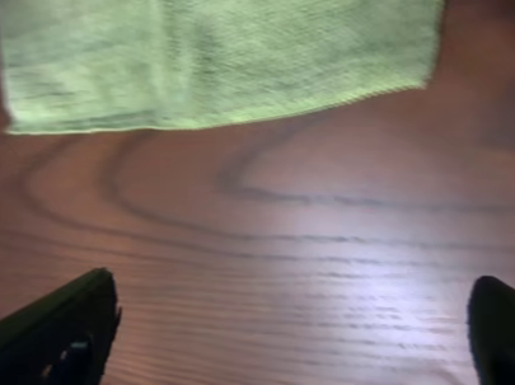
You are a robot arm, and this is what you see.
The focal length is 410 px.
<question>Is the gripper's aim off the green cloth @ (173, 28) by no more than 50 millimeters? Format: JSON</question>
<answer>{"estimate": false}</answer>
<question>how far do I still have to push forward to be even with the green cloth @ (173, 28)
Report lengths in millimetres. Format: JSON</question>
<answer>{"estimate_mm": 155}</answer>
